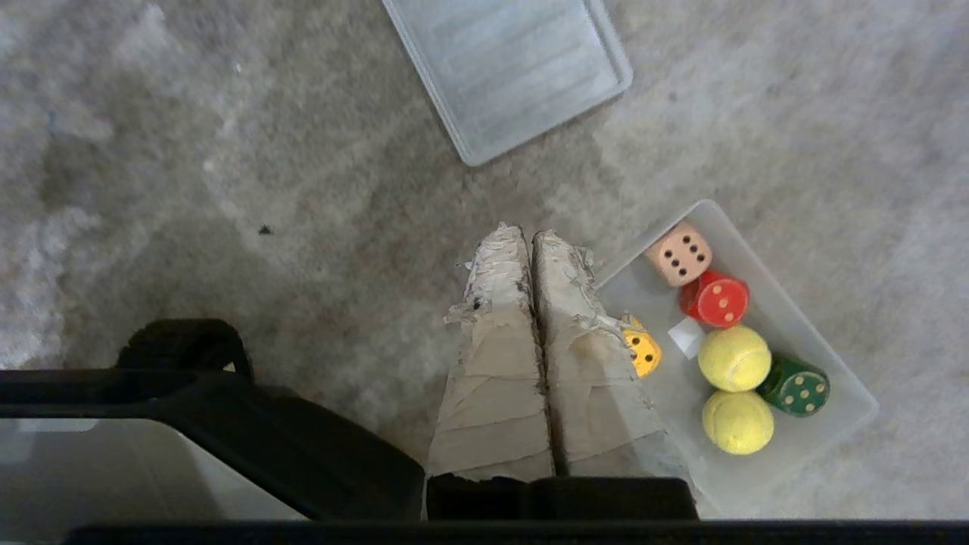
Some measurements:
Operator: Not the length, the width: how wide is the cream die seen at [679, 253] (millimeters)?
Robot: 51 millimeters.
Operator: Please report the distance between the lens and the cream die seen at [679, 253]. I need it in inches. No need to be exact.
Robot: 18 inches.
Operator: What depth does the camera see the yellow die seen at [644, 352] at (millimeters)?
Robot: 464 millimeters.
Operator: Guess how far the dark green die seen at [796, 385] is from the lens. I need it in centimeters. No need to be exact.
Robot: 46 centimeters.
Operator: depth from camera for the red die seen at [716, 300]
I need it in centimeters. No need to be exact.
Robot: 45 centimeters.
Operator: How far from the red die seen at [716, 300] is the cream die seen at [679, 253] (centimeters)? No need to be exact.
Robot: 6 centimeters.
